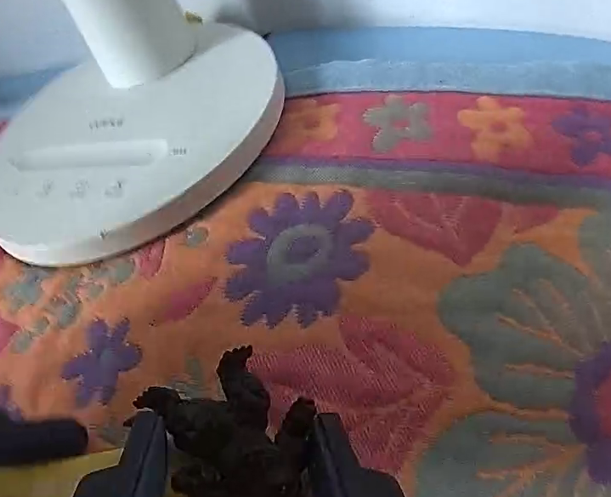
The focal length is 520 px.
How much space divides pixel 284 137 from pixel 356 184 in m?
0.04

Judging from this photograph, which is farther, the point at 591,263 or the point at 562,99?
the point at 562,99

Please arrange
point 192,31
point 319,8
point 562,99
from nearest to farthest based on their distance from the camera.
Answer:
point 562,99 < point 192,31 < point 319,8

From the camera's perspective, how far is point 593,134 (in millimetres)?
174

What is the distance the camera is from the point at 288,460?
11.3cm

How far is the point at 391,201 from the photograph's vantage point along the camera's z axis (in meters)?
0.18

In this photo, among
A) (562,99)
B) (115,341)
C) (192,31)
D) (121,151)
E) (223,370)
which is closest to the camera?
(223,370)

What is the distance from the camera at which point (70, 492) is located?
13.0cm

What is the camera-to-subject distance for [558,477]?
111 mm

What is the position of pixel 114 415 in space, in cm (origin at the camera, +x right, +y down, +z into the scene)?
(-5.7, 5.1, 14.5)

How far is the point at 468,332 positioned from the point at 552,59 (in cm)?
16.4

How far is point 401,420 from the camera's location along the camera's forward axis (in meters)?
0.13

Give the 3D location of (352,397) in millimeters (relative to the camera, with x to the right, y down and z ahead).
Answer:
(13, 40, 137)

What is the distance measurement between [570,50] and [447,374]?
0.626 ft

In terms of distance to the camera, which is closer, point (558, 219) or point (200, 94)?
point (558, 219)

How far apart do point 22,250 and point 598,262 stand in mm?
211

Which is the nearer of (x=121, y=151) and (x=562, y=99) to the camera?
(x=562, y=99)

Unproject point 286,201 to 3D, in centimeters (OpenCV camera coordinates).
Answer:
(-0.7, -1.7, 18.8)

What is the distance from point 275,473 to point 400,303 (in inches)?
2.54

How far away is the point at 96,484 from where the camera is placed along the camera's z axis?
0.08m

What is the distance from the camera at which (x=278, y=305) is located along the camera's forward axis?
16.0 centimetres

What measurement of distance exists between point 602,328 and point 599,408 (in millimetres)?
24

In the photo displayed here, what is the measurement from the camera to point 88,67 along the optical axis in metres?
0.27
